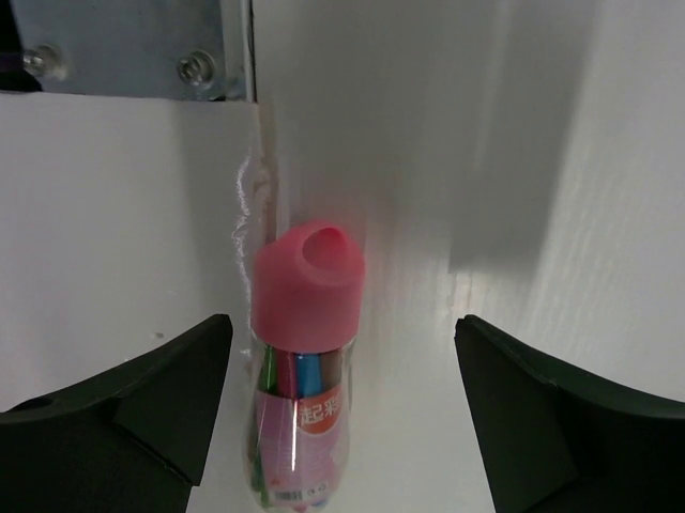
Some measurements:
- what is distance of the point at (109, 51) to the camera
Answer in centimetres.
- About 14.5 centimetres.
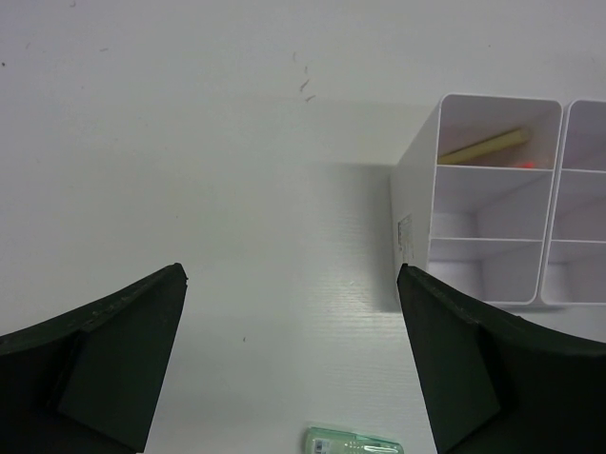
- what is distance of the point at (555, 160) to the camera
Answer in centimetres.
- About 27.4 centimetres.
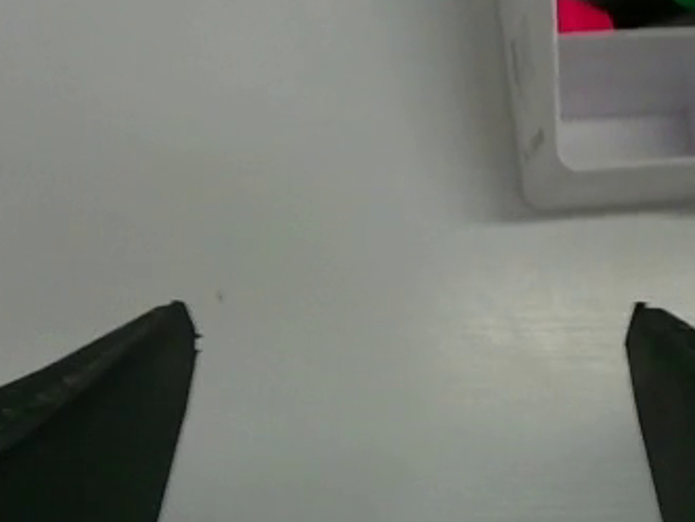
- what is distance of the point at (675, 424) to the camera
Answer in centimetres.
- About 11.7 centimetres.
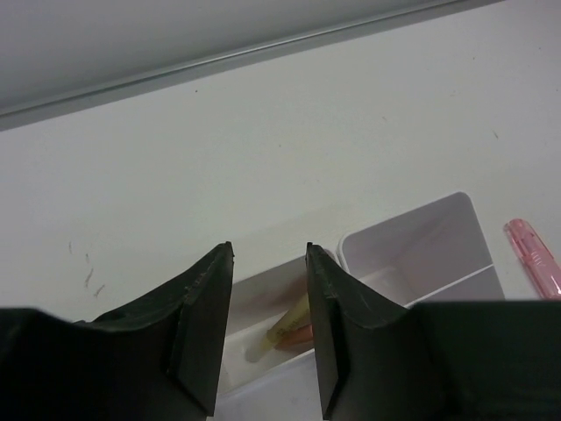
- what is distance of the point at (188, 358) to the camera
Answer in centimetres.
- About 8.1 centimetres.
